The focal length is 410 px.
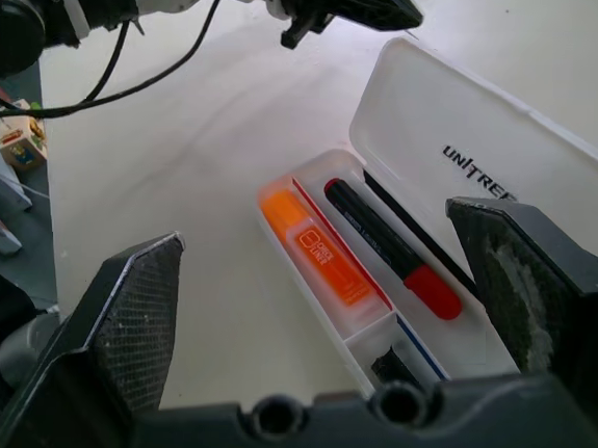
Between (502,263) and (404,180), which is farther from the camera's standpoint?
(404,180)

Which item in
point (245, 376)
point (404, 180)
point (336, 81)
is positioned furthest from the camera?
point (336, 81)

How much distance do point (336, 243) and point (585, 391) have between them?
20.7 centimetres

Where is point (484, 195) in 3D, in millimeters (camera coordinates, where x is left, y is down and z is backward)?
(-106, -16, -239)

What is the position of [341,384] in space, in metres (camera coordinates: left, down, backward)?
(-0.024, 0.090, -0.233)

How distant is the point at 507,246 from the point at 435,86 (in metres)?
0.20

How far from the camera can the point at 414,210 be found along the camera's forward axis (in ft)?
0.90

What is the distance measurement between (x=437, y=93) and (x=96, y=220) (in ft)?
0.89

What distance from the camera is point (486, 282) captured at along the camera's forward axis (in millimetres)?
92

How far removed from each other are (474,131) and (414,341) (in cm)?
12.6

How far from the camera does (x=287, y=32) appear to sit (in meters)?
0.32

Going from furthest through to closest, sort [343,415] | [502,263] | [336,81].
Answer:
[336,81], [502,263], [343,415]

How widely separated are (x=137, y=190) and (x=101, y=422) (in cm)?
30.0

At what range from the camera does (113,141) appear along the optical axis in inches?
14.78

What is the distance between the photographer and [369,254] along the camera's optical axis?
0.28 m

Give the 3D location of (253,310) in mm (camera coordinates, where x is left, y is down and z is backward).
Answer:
(30, 56, -266)

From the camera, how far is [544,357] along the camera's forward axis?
0.07 metres

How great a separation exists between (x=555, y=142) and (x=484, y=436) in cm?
20.5

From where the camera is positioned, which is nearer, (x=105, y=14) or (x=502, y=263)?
(x=502, y=263)

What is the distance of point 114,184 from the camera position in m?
0.34

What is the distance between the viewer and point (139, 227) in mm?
314

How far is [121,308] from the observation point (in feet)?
0.23

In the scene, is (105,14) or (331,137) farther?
(331,137)
